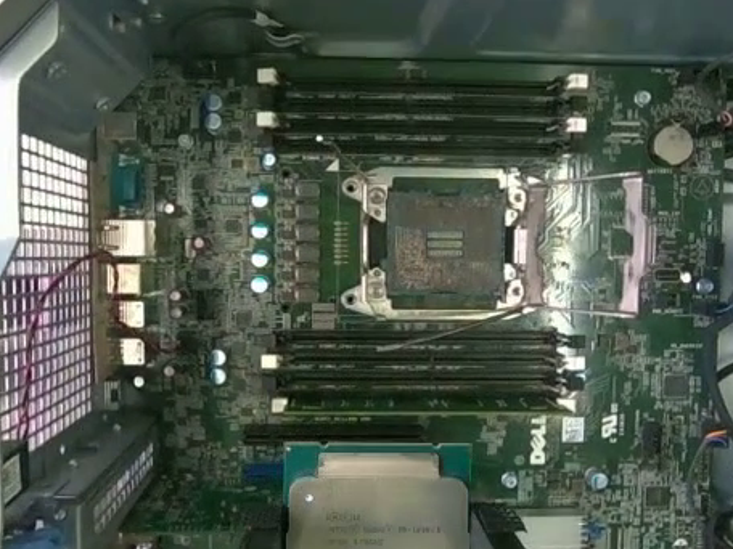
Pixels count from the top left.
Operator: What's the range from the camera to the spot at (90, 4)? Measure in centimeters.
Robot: The spot at (90, 4) sits about 20 centimeters away.
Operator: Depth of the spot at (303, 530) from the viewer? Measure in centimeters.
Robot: Maybe 14 centimeters.
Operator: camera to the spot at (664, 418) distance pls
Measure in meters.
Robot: Around 0.33 meters.
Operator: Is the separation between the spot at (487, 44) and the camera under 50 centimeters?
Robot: yes
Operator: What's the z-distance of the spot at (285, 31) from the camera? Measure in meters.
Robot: The camera is 0.28 meters from the spot at (285, 31).
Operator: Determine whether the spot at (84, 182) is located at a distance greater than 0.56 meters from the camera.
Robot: no
